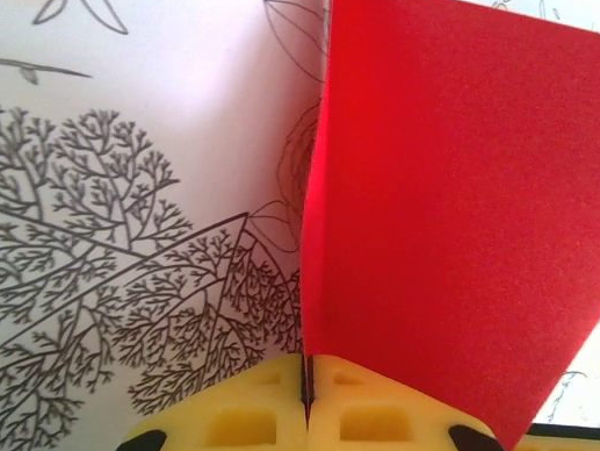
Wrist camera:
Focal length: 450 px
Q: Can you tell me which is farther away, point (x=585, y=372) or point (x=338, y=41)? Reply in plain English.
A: Between point (x=338, y=41) and point (x=585, y=372), the one that lies farther from the camera is point (x=585, y=372).
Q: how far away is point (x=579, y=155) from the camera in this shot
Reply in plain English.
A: Along the camera's viewing axis, point (x=579, y=155) is 8.7 centimetres out.
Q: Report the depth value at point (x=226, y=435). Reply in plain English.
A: Measured from the camera, point (x=226, y=435) is 7.3 centimetres away.
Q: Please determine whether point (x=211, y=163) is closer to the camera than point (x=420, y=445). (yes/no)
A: No
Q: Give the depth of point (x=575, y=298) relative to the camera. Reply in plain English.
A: The camera's distance to point (x=575, y=298) comes out to 9.1 centimetres.
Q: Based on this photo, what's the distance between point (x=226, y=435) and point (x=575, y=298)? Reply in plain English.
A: Point (x=226, y=435) and point (x=575, y=298) are 7.2 centimetres apart.
